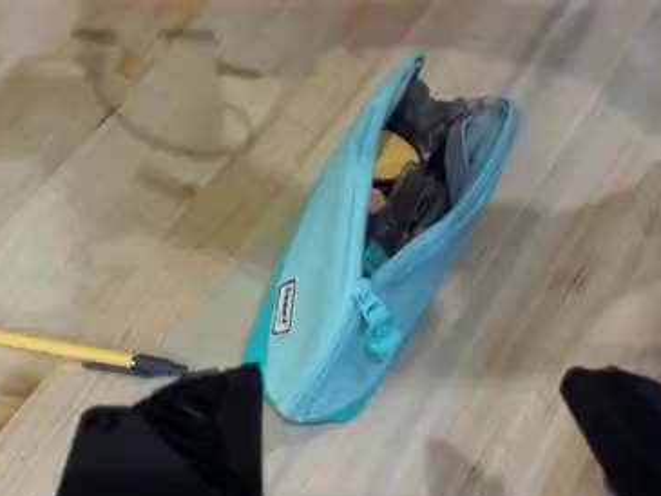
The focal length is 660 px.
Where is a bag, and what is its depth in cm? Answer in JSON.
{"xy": [339, 315], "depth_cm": 33.0}
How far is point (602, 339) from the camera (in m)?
0.431
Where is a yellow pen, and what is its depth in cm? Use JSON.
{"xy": [143, 364], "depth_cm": 40.5}
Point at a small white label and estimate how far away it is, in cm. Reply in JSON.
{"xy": [288, 290], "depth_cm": 37.4}
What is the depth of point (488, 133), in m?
0.401
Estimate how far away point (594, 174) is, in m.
0.470
